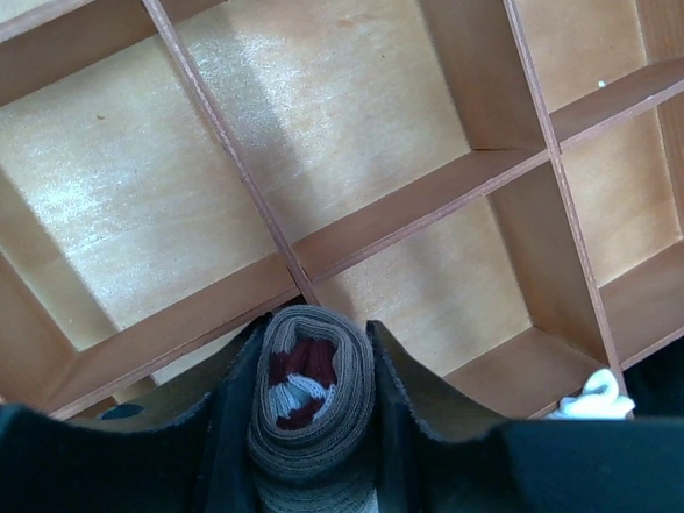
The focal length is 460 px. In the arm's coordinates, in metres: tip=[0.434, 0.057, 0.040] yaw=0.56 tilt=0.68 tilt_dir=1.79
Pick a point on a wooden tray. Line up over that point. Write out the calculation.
Wooden tray: pixel (468, 169)
Where the gripper would land: (319, 328)
Error right in the picture ≈ 0.056 m
Error up in the picture ≈ 0.051 m
Picture right, in the arm's axes = (cos(yaw), sin(yaw)) = (cos(0.56), sin(0.56)) = (0.847, 0.531)
Picture up, in the arm's axes = (-sin(yaw), cos(yaw)) = (-0.531, 0.847)
Move = error right × picture right + error up × picture up = 0.056 × (0.847, 0.531) + 0.051 × (-0.531, 0.847) = (0.020, 0.073) m
New position = tip + move = (0.434, 0.057) + (0.020, 0.073) = (0.454, 0.130) m
Length of the move = √(0.020² + 0.073²) = 0.076 m
Lined up before the move (within 0.02 m)? 0.076 ≥ 0.02, so no
